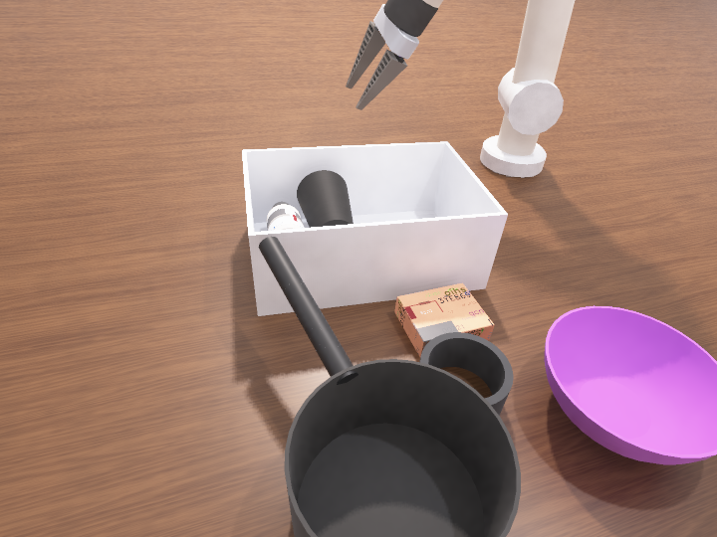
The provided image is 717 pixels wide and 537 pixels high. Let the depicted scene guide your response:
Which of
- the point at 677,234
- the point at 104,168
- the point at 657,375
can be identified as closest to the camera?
the point at 657,375

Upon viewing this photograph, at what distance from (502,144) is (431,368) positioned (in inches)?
24.12

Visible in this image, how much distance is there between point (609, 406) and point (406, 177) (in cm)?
41.4

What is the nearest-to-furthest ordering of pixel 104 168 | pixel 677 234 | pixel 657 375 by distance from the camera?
pixel 657 375 → pixel 677 234 → pixel 104 168

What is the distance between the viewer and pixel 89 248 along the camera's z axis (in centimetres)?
65.0

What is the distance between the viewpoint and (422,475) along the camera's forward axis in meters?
0.422

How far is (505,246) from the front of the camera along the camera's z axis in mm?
707

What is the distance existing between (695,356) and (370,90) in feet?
1.995

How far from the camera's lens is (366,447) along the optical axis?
441 millimetres

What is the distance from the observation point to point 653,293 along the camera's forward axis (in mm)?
639

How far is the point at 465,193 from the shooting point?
0.646m

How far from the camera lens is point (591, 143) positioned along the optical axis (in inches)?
40.25

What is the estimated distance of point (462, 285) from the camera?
1.928 feet

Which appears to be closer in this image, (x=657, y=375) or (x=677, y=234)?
(x=657, y=375)

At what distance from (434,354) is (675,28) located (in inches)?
94.56

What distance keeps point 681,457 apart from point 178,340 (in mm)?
498

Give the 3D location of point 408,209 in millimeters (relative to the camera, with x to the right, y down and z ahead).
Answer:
(82, -96, 758)

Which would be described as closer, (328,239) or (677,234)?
(328,239)

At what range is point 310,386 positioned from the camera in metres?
0.495

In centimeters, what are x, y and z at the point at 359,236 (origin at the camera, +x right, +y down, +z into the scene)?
(0.2, -3.6, 52.4)

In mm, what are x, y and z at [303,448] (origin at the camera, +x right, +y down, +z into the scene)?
(-45, 150, 392)

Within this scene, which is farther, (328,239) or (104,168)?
(104,168)

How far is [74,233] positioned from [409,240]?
479mm
